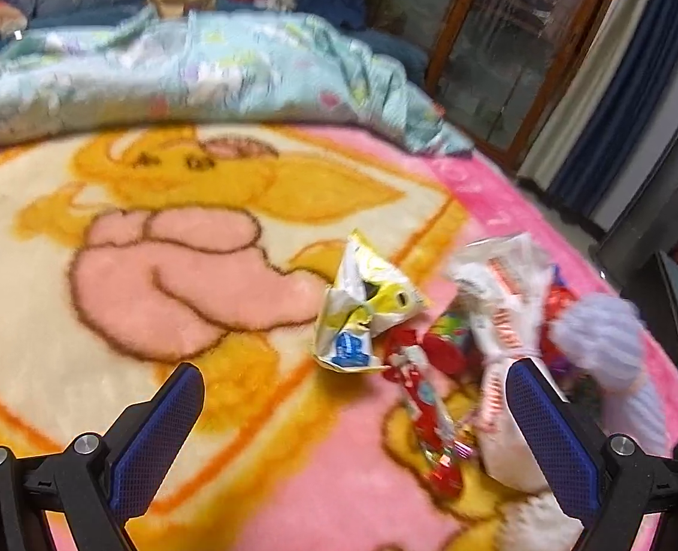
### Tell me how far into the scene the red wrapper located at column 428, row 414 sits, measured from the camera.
Approx. 7.3 inches.

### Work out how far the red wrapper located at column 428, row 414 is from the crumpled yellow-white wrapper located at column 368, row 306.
Approx. 2.7 inches.

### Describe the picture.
An open two-jaw gripper is over a bed with a colourful cartoon-patterned blanket, where crumpled wrappers, a white plastic bag and a pale purple-blue knitted item lie in a pile.

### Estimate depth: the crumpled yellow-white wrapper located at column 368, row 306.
Approx. 8.3 inches.

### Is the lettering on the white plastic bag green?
No, it's red-orange.

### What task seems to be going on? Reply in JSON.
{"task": "picking up wrappers and other clutter from a bed"}

